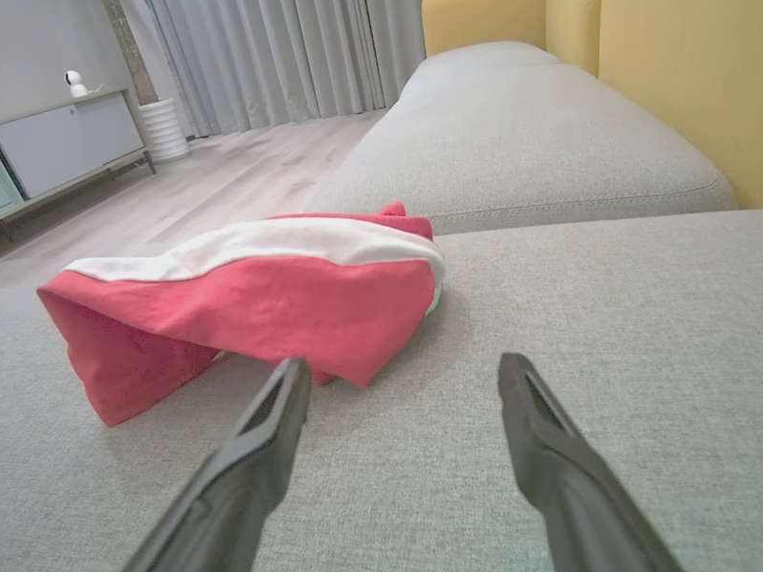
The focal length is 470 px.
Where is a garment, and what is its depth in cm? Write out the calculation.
Location: (309, 286)
Edges: (67, 340), (440, 283)
Size in pixels = sqrt((440 - 67)**2 + (340 - 283)**2) = 377 px
Real size ~ 18.2 cm
Distance from the camera = focal length * real size / size in pixels = 470 * 18.2 / 377 = 22.7 cm
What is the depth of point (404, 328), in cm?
23.4
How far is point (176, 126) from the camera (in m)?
3.044
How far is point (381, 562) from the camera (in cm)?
16.3
